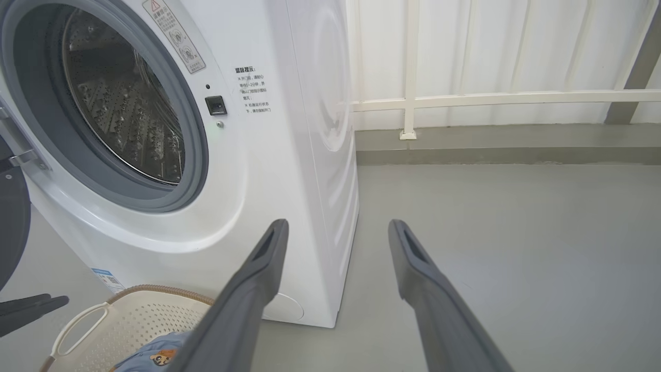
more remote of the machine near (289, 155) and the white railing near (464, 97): The white railing
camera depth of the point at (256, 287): 0.077m
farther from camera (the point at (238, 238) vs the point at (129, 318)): The point at (129, 318)
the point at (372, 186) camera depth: 0.951m
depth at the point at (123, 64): 0.542m
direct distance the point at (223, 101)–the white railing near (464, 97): 0.971m
